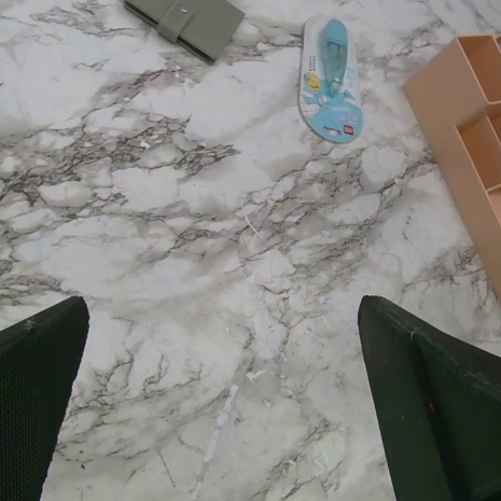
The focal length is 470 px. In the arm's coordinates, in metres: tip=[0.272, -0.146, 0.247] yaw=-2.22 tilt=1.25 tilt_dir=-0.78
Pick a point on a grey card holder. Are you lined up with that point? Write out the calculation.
Grey card holder: at (195, 18)
Spot straight below the gripper: (119, 372)
Gap right in the picture ≈ 0.042 m
Gap up in the picture ≈ 0.338 m
Picture right, in the arm's axes = (cos(yaw), sin(yaw)) = (cos(-2.22), sin(-2.22)) = (-0.605, -0.797)
Picture up, in the arm's axes = (-sin(yaw), cos(yaw)) = (0.797, -0.605)
Move = gap right × picture right + gap up × picture up = 0.042 × (-0.605, -0.797) + 0.338 × (0.797, -0.605) = (0.244, -0.238) m
Target = tip + move = (0.272, -0.146) + (0.244, -0.238) = (0.516, -0.384) m
Length of the move = √(0.244² + (-0.238)²) = 0.341 m
Lined up (within 0.02 m)? 0.341 ≥ 0.02, so no
